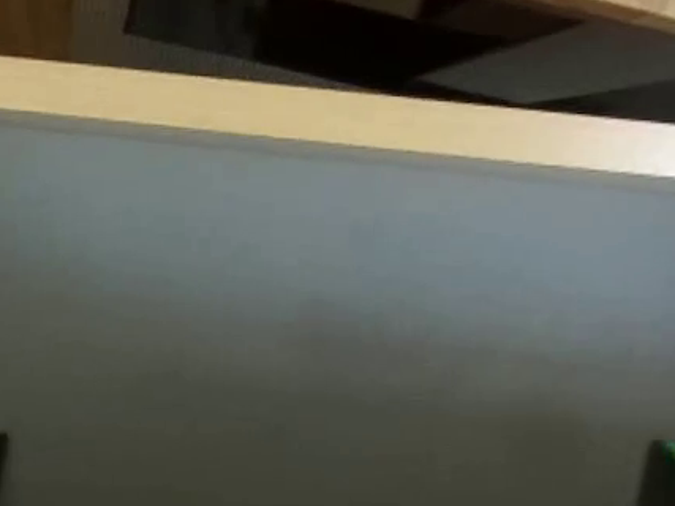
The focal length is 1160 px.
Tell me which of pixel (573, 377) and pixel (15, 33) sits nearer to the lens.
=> Of pixel (573, 377) and pixel (15, 33), the one in front from the camera's view is pixel (573, 377).
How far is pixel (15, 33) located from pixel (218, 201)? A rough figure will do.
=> The straight-line distance between pixel (15, 33) and pixel (218, 201) is 0.62 m.
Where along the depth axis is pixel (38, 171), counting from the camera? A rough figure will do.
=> Along the camera's viewing axis, pixel (38, 171) is 0.69 m out.
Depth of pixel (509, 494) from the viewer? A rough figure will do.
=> From the viewpoint of this photo, pixel (509, 494) is 0.76 m away.
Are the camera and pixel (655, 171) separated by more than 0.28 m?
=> yes
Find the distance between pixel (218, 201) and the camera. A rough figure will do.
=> Pixel (218, 201) lies at roughly 0.71 m from the camera.
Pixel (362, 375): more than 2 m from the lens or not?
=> no
